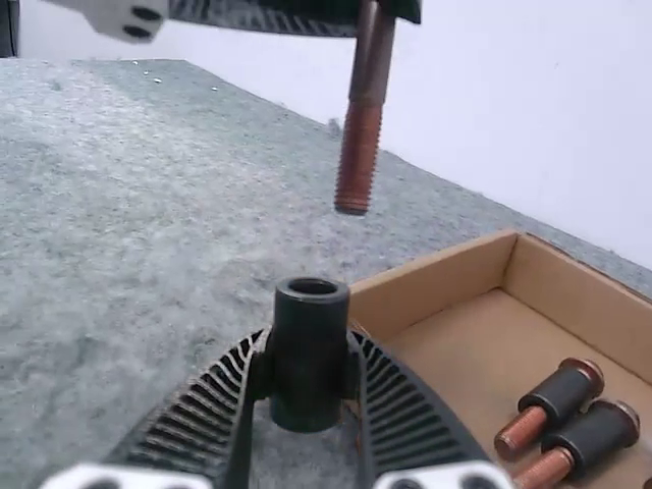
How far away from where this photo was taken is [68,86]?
453 mm

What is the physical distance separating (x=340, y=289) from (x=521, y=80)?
36.4 centimetres

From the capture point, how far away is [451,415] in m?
0.089

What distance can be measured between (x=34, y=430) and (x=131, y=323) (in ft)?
0.189

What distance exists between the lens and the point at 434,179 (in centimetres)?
46.3

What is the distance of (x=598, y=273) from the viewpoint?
253 mm

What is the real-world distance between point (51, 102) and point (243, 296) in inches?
12.07

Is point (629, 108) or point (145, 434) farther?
point (629, 108)

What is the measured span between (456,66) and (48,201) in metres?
0.355

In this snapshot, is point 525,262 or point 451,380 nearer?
point 451,380

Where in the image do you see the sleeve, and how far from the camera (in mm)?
(308, 307), 108 mm

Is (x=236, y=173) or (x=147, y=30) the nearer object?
(x=147, y=30)

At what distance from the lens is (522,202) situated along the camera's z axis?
17.10 inches

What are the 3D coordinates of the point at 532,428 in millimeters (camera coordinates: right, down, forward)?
(80, 75, 189)

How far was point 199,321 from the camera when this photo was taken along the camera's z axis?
0.208m

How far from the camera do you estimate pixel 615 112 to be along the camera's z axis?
36.9cm

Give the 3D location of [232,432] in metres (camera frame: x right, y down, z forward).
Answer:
(-0.019, 0.034, 0.084)

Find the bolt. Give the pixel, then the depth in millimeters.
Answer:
(359, 153), 98 millimeters

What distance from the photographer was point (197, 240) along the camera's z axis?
265 millimetres
